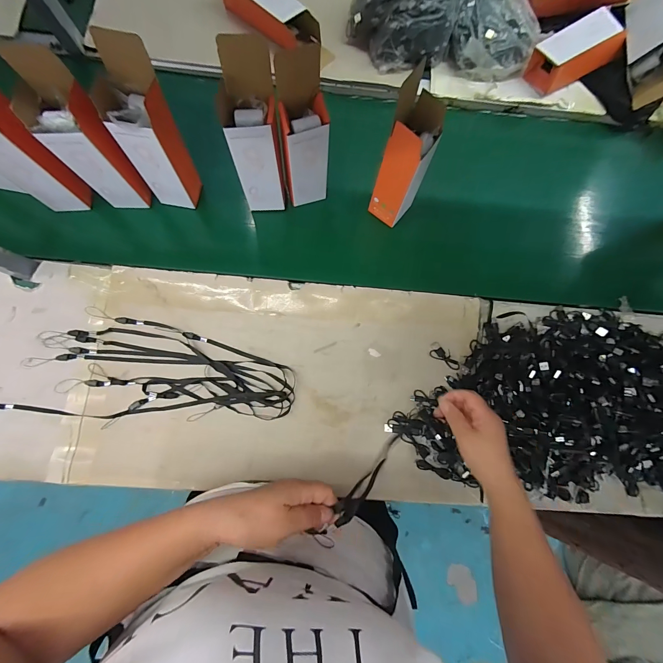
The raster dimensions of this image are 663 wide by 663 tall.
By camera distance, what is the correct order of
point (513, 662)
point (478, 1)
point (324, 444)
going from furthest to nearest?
point (478, 1), point (324, 444), point (513, 662)

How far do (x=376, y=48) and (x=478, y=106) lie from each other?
0.23 meters

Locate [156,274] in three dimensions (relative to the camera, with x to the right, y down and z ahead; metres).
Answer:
(-0.295, -0.096, 0.553)

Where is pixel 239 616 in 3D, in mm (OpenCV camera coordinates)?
(-56, 174, 199)

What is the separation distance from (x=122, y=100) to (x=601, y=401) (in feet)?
2.63

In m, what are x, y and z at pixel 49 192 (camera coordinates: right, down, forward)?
(-0.460, -0.226, 0.533)

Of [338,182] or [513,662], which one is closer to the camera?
[513,662]

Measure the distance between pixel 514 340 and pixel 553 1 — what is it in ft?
2.21

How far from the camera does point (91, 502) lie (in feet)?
3.80

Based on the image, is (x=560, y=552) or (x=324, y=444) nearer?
(x=324, y=444)

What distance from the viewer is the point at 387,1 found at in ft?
1.91

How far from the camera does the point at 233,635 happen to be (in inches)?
7.45

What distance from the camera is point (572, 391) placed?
539mm

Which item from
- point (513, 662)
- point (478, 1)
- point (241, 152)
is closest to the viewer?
point (513, 662)

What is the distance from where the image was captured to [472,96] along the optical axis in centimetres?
65.0

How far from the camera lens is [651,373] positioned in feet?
1.75

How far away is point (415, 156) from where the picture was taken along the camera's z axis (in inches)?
17.21

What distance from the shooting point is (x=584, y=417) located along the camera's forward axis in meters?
0.50

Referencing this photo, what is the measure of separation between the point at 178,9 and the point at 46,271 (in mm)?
609

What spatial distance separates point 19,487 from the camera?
112.2 centimetres

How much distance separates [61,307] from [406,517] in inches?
48.10

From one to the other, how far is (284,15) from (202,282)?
0.51m

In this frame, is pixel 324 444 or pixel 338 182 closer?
pixel 324 444
